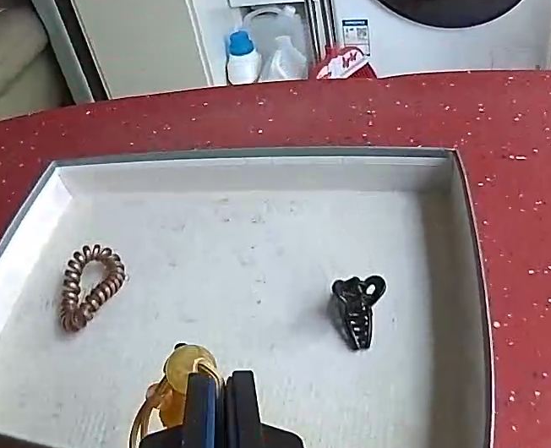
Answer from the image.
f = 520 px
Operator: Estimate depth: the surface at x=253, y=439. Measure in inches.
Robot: 3.5 inches
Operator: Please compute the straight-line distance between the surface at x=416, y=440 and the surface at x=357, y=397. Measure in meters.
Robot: 0.037 meters
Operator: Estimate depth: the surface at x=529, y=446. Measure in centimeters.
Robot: 21.1 centimeters
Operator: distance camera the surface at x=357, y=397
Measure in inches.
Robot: 9.5 inches
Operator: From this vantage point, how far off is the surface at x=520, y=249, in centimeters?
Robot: 29.5 centimeters
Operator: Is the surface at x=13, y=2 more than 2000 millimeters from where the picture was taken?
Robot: No
